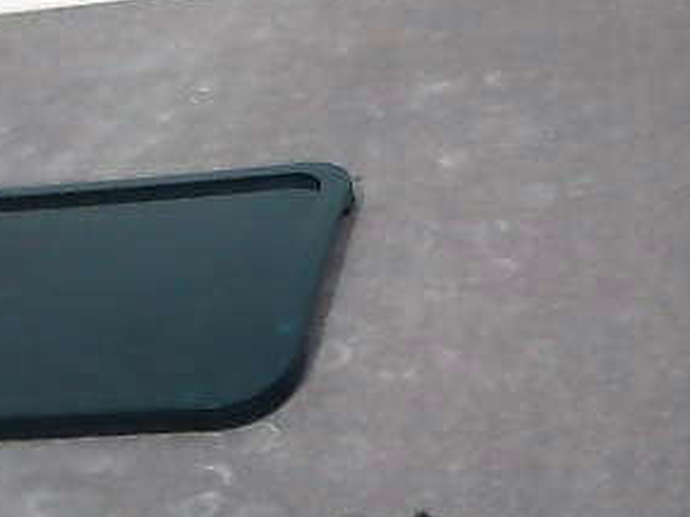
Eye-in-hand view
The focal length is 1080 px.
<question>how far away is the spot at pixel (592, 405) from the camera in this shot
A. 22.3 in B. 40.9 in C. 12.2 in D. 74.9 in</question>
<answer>C. 12.2 in</answer>
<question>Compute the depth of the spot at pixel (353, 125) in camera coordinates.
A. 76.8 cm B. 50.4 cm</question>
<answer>B. 50.4 cm</answer>
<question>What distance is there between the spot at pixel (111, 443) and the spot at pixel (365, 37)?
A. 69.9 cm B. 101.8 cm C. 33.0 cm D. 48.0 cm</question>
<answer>C. 33.0 cm</answer>
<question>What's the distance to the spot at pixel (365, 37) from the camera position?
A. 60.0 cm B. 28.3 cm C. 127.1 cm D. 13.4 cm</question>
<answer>A. 60.0 cm</answer>
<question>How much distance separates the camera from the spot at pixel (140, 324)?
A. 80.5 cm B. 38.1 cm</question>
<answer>B. 38.1 cm</answer>
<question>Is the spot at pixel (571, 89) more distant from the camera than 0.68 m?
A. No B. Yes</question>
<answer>A. No</answer>
